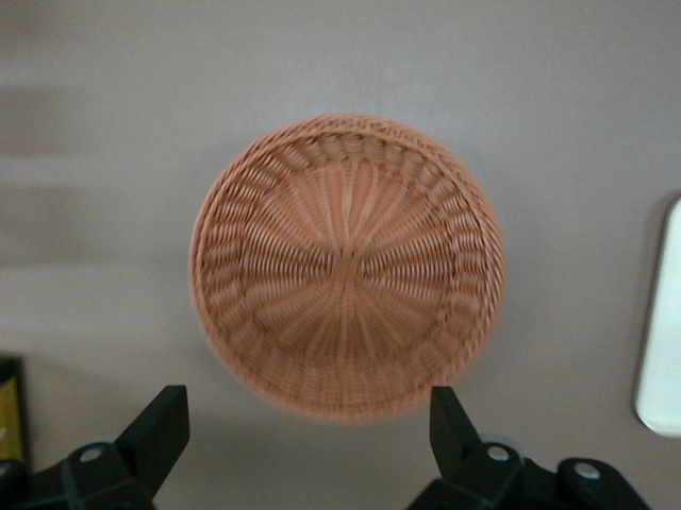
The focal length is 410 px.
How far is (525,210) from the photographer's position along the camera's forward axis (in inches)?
16.51

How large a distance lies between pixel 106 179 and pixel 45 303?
6.39 inches

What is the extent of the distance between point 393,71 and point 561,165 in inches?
7.53

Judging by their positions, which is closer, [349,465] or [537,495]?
[537,495]

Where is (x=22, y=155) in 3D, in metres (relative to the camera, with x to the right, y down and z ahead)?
(-0.337, -0.111, 0.432)

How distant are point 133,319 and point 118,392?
0.094m

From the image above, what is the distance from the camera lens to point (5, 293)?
1.514 ft

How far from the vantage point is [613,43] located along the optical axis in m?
0.388

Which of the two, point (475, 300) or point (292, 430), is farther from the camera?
point (292, 430)

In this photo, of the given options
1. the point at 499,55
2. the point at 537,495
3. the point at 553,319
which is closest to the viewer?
the point at 537,495

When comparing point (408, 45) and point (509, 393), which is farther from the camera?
point (509, 393)

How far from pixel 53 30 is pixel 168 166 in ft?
0.553

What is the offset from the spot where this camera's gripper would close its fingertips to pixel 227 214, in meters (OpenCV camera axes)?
(-0.099, -0.097, 0.233)

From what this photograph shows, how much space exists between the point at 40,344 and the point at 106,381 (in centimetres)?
8.5

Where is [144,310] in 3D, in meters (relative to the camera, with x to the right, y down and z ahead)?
(-0.222, 0.056, 0.459)

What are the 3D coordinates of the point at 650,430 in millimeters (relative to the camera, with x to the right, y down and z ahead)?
(342, 190, 457)

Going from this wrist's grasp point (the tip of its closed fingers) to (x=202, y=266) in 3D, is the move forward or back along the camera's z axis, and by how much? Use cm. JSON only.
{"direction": "forward", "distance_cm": 22.8}

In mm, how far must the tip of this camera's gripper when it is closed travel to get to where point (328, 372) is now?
285

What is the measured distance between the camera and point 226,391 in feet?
1.547

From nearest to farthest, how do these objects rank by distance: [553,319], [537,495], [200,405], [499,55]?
[537,495] < [499,55] < [553,319] < [200,405]

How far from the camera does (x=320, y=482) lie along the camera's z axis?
1.600ft

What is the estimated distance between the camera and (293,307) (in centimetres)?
43.8

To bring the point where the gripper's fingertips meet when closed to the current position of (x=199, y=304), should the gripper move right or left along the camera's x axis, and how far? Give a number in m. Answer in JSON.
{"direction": "left", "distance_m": 0.126}

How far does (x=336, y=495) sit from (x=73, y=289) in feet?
1.264

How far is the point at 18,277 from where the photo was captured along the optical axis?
1.501 feet

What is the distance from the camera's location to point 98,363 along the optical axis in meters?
0.473

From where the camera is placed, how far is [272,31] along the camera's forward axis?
399 millimetres
